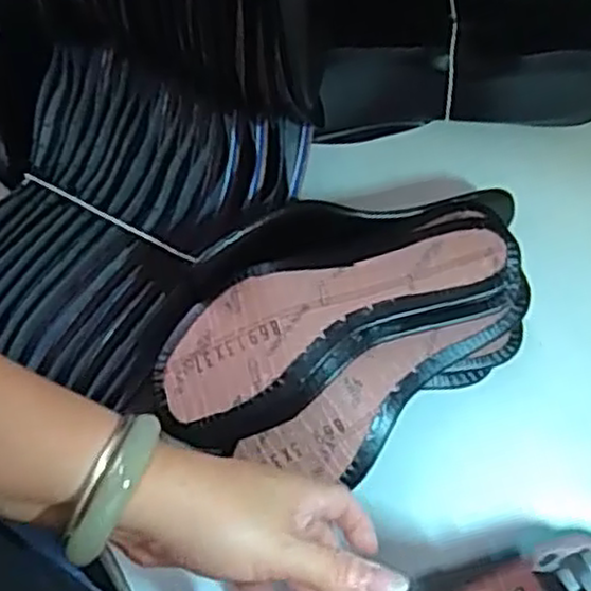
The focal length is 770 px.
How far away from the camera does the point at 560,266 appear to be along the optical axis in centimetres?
55.0

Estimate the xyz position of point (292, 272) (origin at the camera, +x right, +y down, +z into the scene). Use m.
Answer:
(-0.001, -0.014, 0.457)

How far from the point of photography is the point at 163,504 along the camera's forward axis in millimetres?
343

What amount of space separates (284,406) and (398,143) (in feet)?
0.807

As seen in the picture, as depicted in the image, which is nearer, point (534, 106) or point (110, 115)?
point (110, 115)

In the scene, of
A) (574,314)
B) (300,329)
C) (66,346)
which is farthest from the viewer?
(574,314)

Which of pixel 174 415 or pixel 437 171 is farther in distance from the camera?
pixel 437 171

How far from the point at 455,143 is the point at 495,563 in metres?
0.301

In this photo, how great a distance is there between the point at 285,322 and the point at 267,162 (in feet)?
0.342

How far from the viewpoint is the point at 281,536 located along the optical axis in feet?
1.150

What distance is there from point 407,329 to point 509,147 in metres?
0.194

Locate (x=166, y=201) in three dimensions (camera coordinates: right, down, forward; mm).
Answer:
(-81, -60, 492)

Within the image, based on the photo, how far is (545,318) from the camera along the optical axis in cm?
53.7

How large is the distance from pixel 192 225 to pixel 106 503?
202mm

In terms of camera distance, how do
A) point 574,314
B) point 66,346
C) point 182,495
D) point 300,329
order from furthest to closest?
point 574,314 → point 66,346 → point 300,329 → point 182,495

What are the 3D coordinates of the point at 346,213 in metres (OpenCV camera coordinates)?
(0.033, -0.053, 0.493)

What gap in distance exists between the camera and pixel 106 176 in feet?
1.636

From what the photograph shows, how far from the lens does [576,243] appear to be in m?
0.556

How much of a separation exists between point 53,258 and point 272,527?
0.784ft

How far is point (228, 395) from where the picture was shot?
1.446 ft

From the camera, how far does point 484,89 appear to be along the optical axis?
0.541 m

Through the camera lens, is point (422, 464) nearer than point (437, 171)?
Yes

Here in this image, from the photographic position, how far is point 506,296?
0.481 metres
